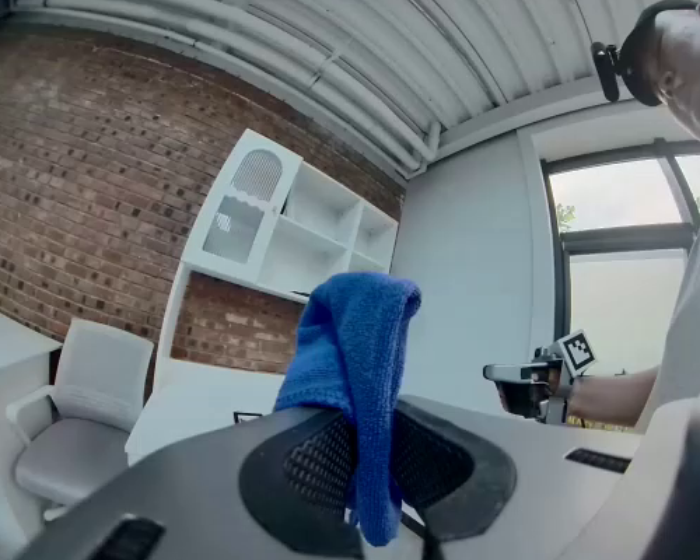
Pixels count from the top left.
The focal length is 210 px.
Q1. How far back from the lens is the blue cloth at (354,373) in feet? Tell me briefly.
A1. About 0.3 feet.

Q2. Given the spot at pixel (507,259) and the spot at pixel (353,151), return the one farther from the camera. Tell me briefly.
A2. The spot at pixel (353,151).

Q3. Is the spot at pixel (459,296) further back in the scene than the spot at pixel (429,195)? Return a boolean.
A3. False

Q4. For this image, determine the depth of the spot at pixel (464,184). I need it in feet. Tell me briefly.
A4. Close to 4.6 feet.

